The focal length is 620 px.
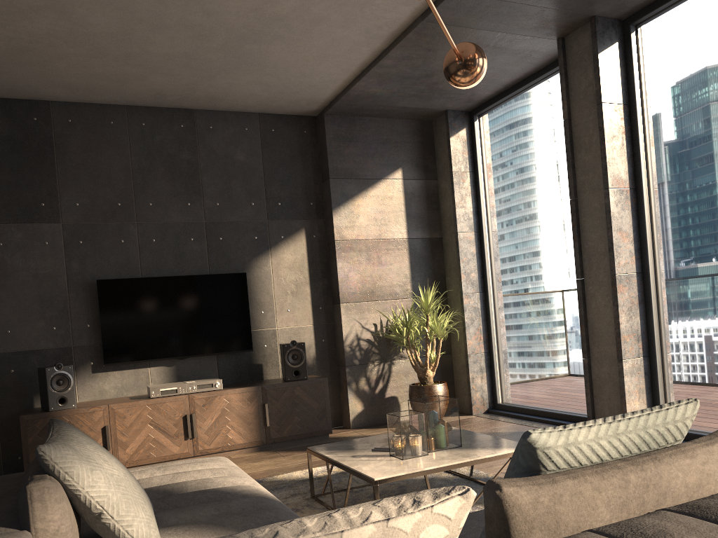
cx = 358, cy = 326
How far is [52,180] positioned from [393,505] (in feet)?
16.4

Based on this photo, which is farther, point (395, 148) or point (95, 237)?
point (395, 148)

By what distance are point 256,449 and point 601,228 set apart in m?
3.23

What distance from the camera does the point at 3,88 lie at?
4794 millimetres

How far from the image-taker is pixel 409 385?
243 inches

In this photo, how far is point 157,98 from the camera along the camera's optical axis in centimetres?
526

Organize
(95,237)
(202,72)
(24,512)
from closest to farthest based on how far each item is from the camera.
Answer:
1. (24,512)
2. (202,72)
3. (95,237)

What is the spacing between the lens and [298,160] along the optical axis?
19.6 feet

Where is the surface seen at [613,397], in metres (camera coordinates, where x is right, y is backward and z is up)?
(1.84, -4.46, -0.52)

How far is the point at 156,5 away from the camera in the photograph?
12.4 feet

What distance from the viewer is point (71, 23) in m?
3.90

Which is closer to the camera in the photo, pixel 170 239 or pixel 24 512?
pixel 24 512

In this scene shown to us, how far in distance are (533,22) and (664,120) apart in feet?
3.71

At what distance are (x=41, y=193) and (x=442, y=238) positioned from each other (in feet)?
12.1

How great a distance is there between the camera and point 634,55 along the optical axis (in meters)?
4.36

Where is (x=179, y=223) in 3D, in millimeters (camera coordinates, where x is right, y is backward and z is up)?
(-1597, -5498, 912)

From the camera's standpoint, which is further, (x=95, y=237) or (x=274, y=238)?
(x=274, y=238)

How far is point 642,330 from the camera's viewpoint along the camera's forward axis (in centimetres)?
441

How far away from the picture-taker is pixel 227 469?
9.99ft

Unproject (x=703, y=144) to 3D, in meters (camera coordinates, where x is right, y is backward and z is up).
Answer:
(2.20, -3.96, 1.16)

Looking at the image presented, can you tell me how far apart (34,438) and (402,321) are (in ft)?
10.1

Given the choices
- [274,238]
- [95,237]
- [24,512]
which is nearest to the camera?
[24,512]

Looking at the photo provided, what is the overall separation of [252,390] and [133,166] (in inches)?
86.5
